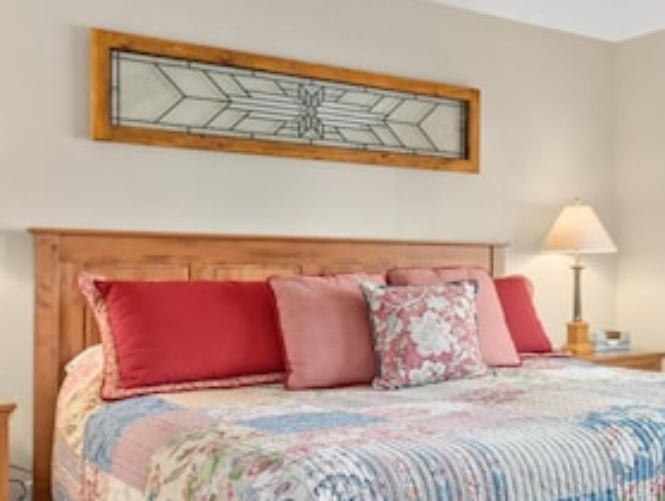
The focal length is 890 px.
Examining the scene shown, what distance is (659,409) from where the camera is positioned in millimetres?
2183

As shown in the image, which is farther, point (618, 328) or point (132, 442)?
point (618, 328)

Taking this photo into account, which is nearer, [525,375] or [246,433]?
[246,433]

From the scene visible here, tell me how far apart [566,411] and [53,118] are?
2.19 m

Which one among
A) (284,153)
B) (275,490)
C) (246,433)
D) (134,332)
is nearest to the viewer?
(275,490)

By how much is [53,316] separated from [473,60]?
227 centimetres

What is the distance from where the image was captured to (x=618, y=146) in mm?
4782

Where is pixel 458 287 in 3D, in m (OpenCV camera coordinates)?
(0.47, 0.14, 3.27)

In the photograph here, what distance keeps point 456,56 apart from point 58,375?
2307 mm

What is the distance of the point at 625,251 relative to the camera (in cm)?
472

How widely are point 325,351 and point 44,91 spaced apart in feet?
4.59

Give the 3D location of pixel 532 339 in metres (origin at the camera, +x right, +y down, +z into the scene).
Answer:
(0.84, 0.38, 3.66)

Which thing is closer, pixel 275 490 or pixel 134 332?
pixel 275 490

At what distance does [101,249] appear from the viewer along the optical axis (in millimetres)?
3430

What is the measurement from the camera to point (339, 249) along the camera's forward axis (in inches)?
152

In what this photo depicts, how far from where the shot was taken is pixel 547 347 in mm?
3701

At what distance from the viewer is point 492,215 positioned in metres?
4.38

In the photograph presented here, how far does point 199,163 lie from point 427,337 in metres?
1.25

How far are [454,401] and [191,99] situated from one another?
1770mm

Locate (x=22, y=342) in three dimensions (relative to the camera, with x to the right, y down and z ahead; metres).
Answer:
(-1.08, 0.34, 3.33)

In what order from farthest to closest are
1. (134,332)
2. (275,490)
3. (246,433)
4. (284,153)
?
1. (284,153)
2. (134,332)
3. (246,433)
4. (275,490)

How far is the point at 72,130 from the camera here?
3.49 metres

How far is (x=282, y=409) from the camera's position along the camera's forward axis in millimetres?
2461
